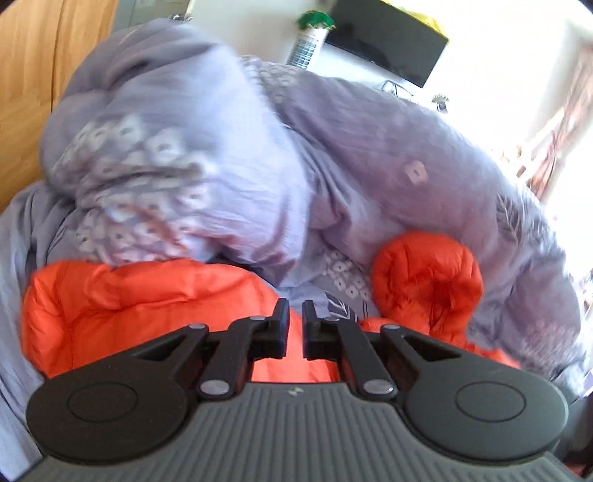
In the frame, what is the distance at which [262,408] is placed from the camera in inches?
2.15

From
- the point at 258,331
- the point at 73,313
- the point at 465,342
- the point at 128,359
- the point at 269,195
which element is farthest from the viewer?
the point at 465,342

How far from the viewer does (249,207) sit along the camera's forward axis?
0.870ft

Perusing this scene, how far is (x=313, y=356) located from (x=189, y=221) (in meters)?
0.169

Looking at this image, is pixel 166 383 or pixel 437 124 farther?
pixel 437 124

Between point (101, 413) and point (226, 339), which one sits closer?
point (101, 413)

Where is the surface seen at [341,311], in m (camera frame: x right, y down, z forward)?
(0.068, 0.098, 0.426)

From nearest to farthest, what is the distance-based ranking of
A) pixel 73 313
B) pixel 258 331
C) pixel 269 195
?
pixel 258 331
pixel 73 313
pixel 269 195

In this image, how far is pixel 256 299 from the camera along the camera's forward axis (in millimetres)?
235

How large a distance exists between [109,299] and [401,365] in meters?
0.220

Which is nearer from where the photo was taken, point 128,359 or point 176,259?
point 128,359

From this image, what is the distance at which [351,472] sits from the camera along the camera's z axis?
37 mm

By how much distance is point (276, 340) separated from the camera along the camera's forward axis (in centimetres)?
9.5

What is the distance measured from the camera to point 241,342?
82 mm

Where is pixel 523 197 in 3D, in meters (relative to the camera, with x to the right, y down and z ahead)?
(0.444, -0.103, 0.402)

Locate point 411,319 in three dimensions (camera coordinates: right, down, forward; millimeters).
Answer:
(188, 116, 421)

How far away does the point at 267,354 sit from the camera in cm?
9.6

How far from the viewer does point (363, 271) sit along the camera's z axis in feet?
1.630

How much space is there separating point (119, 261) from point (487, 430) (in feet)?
0.833

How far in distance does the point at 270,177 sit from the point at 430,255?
0.283 m

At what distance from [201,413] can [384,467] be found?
0.040 meters

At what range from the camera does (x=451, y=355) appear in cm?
7.3

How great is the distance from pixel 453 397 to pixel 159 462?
6.6 cm
